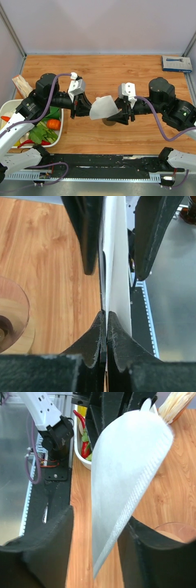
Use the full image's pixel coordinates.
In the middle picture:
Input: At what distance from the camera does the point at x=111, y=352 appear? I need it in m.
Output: 0.082 m
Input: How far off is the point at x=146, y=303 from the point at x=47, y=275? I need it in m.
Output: 0.273 m
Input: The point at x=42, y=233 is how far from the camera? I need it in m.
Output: 0.631 m
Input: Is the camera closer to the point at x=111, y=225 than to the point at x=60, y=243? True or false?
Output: true
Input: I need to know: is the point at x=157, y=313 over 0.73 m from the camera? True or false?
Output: false
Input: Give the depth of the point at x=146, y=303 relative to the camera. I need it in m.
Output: 0.565 m
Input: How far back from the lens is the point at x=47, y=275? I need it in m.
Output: 0.559 m
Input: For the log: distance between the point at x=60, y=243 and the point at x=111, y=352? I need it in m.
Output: 0.581 m
